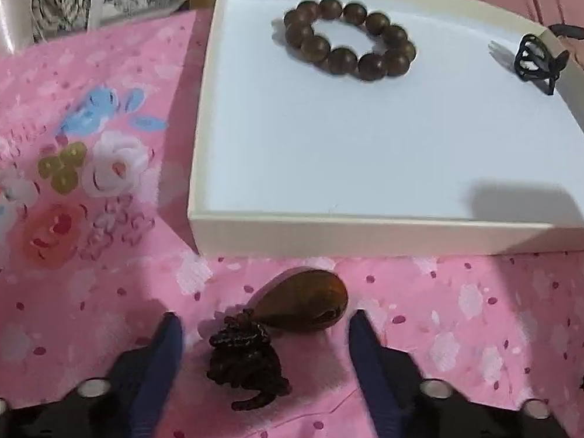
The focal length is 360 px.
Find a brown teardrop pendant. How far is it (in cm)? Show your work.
Pixel: (310, 299)
Endpoints: (258, 300), (348, 300)
Size in pixels = 348 - 258 = 90 px
Physical size: about 3.5 cm
Depth = focal length * physical size / size in pixels = 360 * 3.5 / 90 = 14.0 cm
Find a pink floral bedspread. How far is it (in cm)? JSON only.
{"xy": [11, 246], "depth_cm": 13.1}
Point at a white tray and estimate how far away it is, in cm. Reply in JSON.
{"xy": [453, 157], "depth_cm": 18.6}
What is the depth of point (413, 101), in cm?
20.7
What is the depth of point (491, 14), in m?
0.250
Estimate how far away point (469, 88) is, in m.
0.221
